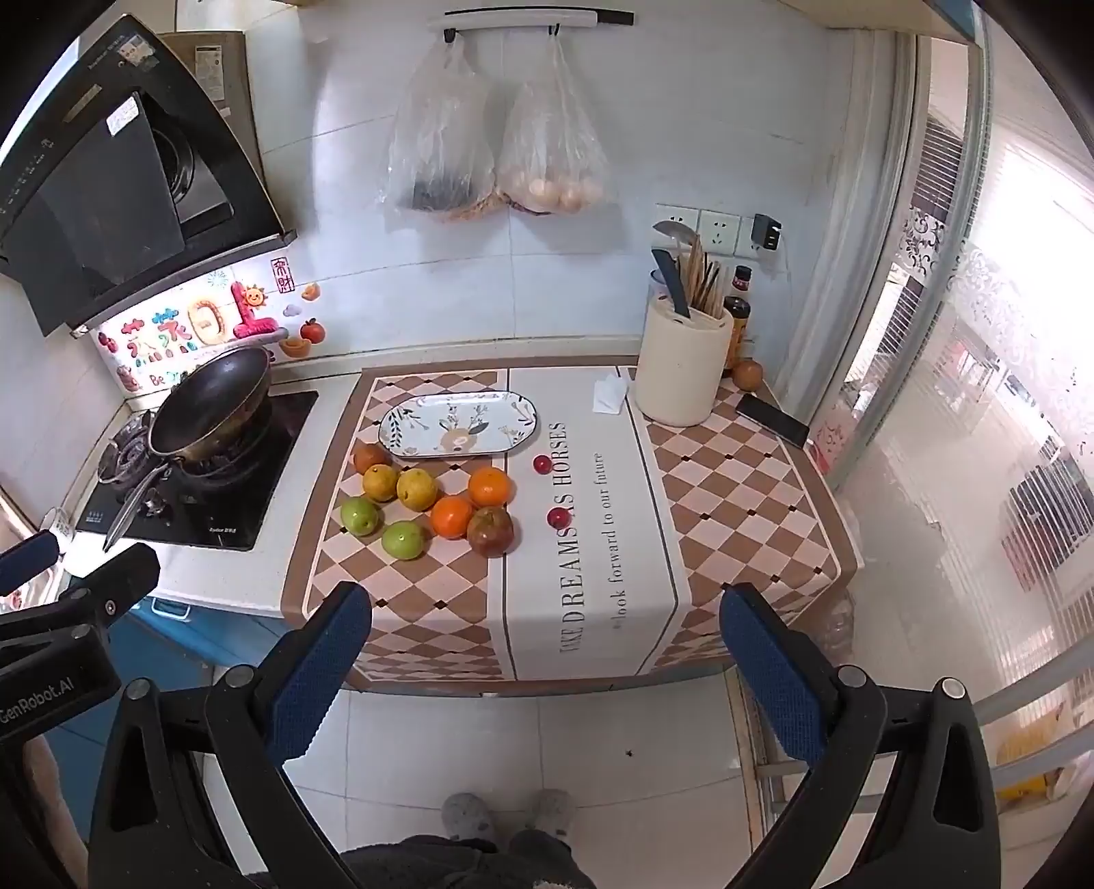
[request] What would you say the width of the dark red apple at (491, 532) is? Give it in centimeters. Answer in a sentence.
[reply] For the dark red apple at (491, 532), the width is 6.3 centimeters.
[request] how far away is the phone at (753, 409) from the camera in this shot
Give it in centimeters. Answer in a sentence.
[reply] The phone at (753, 409) lies at roughly 76.3 centimeters from the camera.
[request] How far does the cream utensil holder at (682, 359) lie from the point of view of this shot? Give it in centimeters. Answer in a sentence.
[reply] In camera coordinates, the cream utensil holder at (682, 359) has a depth of 63.8 centimeters.
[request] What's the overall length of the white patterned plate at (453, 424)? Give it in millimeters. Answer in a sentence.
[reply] The true length of the white patterned plate at (453, 424), not its pixel size, is 280 millimeters.
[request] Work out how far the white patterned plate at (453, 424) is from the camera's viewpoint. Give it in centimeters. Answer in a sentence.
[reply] The white patterned plate at (453, 424) lies at roughly 73.4 centimeters from the camera.
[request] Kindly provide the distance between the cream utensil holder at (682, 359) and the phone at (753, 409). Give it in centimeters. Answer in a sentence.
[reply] The actual distance between the cream utensil holder at (682, 359) and the phone at (753, 409) is close to 24.0 centimeters.
